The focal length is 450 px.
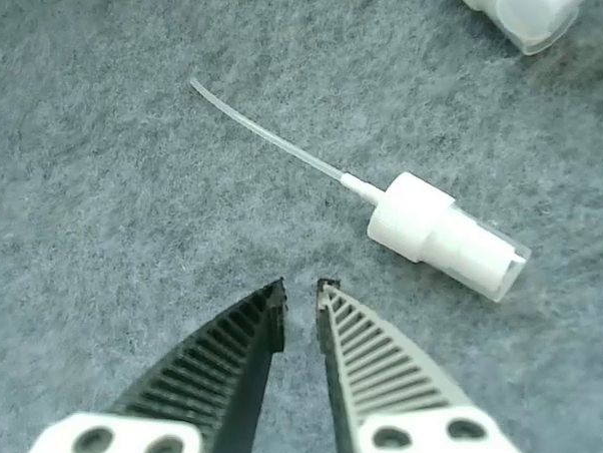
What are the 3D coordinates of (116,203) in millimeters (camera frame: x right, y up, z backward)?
(-82, 10, -199)

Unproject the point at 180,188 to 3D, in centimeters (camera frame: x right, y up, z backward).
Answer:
(-5.0, 1.6, -18.7)

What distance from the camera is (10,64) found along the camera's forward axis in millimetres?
245

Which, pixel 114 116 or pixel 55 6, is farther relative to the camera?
pixel 55 6

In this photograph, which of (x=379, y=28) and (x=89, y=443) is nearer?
(x=89, y=443)

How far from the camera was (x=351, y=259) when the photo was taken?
0.155 meters

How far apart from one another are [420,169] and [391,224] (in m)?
0.030

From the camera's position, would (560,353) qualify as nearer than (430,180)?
Yes

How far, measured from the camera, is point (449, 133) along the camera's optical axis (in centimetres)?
15.1

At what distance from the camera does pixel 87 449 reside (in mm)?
72

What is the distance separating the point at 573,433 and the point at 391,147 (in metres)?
0.099

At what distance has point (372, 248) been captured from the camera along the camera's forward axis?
6.01 inches

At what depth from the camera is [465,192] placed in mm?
145

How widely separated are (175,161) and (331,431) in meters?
0.121

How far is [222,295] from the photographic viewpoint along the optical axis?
17.1 centimetres

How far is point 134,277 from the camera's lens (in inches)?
7.40

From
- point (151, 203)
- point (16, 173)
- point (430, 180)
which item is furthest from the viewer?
point (16, 173)

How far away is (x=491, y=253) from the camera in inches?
4.90

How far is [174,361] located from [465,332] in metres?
0.086

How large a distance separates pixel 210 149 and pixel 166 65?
0.163 ft

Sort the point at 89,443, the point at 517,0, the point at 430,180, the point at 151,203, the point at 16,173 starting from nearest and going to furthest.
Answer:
the point at 89,443, the point at 517,0, the point at 430,180, the point at 151,203, the point at 16,173

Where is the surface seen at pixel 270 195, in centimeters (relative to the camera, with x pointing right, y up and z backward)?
(-1.2, 1.2, -17.1)

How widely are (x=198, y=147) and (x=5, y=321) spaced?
4.97 inches
